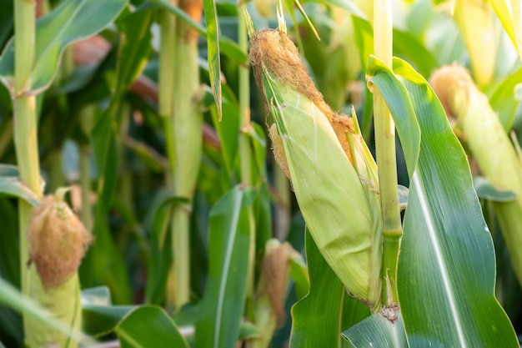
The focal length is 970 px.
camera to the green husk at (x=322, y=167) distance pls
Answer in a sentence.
It's 88.1 centimeters away.
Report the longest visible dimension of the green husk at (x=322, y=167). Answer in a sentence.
It's about 27.3 centimeters long.
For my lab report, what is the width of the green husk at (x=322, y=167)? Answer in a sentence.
My estimate is 7.3 centimeters.
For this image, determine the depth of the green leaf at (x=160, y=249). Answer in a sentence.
The green leaf at (x=160, y=249) sits about 129.2 centimeters away.
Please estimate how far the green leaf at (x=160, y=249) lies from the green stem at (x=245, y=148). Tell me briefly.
Best guess: 20.0 centimeters.
